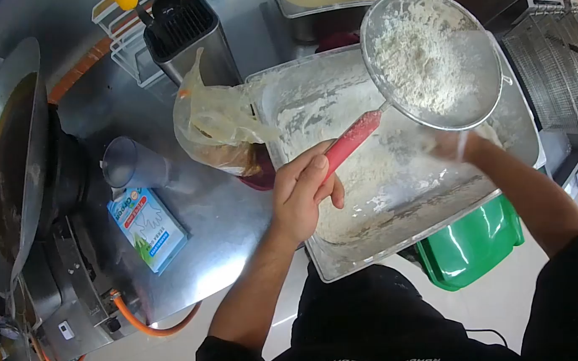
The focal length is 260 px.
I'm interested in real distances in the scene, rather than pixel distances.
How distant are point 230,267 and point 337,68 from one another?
41.7 centimetres

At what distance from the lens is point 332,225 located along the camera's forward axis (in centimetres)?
46.4

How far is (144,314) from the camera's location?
0.48m

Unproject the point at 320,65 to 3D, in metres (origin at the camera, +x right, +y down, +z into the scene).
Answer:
(0.044, -0.184, 0.383)

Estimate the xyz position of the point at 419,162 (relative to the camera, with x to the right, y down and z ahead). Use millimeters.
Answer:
(269, -41, 488)

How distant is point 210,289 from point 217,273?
0.04 m

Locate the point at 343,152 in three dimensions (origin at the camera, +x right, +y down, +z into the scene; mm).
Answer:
(58, -30, 274)

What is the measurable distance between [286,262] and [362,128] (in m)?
0.18

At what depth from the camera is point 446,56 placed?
11.98 inches

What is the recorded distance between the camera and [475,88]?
30.2cm

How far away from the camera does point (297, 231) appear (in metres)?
0.28

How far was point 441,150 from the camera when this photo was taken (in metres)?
0.38

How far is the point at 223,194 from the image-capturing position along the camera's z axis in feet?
1.66

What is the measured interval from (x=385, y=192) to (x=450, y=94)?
0.24 metres

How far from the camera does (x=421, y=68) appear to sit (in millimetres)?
300

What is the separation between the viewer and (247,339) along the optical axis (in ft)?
1.10

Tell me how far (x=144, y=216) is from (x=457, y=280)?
81.8 centimetres
